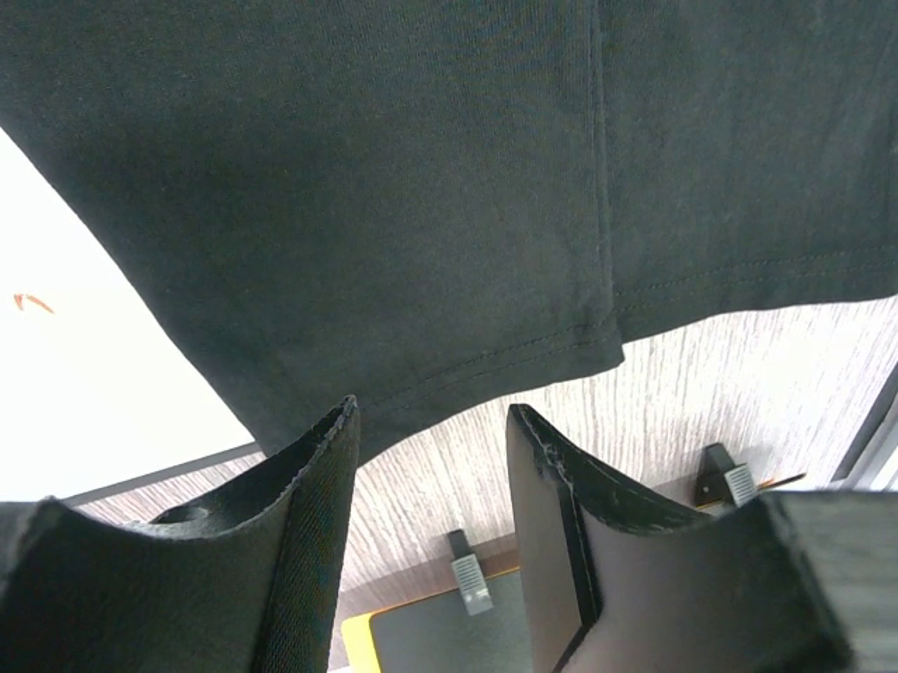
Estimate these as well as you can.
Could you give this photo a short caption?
A robot gripper hovers over dark, hemmed fabric spread across a white panel and a pale wood-grain surface.
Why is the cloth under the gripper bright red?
The cloth isn't bright red; it's a dark, nearly black grey.
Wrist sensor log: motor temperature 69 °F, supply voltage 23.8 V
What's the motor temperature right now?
69 °F
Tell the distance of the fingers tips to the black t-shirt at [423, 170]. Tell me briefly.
I estimate 2.5 in.
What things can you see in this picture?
I can see a dark piece of fabric with stitched hems, two dark gripper fingers, a white panel with a small orange mark, a pale wood-grain surface, and some small black and grey fittings near a dark panel with a yellow edge.
